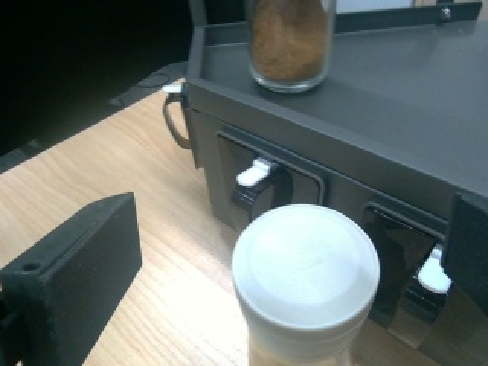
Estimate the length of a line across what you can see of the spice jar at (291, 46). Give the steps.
Physical span: about 5.9 cm
Edges: (249, 46), (330, 46)
Apparent span = 330 - 249 = 81 px
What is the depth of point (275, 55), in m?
0.23
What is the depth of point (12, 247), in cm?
37.1
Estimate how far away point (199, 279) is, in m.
0.33
